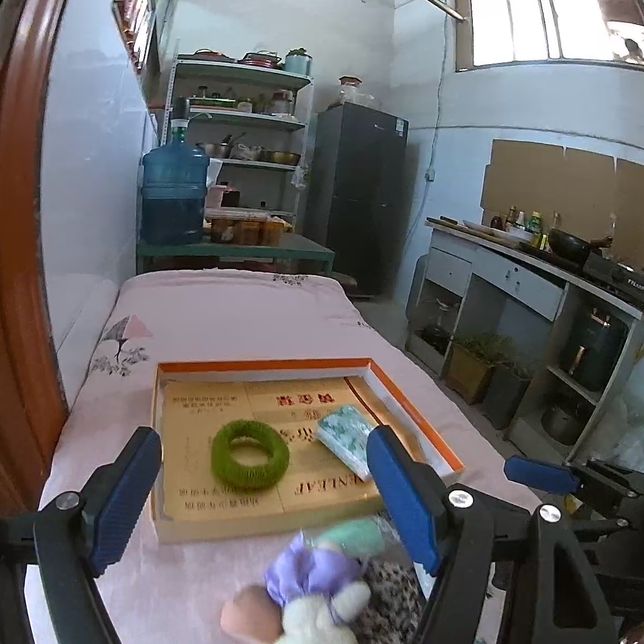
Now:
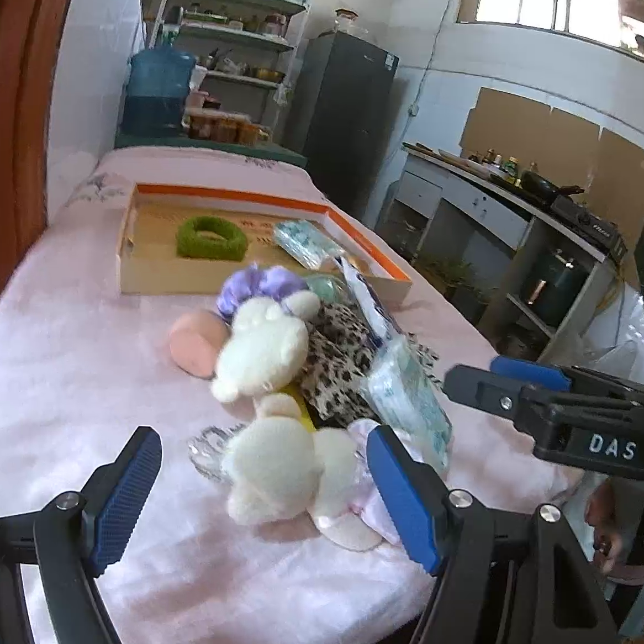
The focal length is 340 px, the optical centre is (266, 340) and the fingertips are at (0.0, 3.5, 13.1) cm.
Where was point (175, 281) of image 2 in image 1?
[216, 533]
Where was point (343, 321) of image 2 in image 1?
[392, 595]
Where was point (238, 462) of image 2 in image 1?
out of view
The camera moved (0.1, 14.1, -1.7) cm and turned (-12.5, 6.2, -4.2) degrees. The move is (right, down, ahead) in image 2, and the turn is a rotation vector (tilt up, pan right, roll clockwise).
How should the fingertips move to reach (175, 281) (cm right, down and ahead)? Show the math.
In image 1: (216, 533)
Lens distortion: too large to triangulate
Depth by eye ≈ 26.9 cm
Right of the camera ≈ -7.4 cm
Down from the camera ≈ -4.8 cm
Offset = (right, down, depth) - fingertips = (-7.4, -4.8, 26.9) - (0.0, 3.5, 13.1) = (-7.4, -8.3, 13.8) cm
Would the fingertips close on that exact spot? no
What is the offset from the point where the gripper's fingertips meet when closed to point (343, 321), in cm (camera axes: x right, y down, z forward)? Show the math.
In image 1: (392, 595)
Lens distortion: too large to triangulate
Depth by eye ≈ 21.9 cm
Right of the camera = (x - centre x) × depth / focal length = (343 - 266) × 21.9 / 340 = 5.0 cm
Down from the camera = (y - centre y) × depth / focal length = (321 - 340) × 21.9 / 340 = -1.2 cm
Offset = (right, down, depth) - fingertips = (5.0, -1.2, 21.9) - (0.0, 3.5, 13.1) = (5.0, -4.7, 8.8) cm
Would the fingertips close on that exact spot? no
